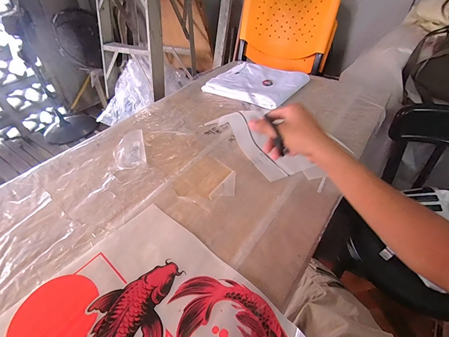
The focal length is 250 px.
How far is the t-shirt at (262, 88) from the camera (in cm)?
76.7
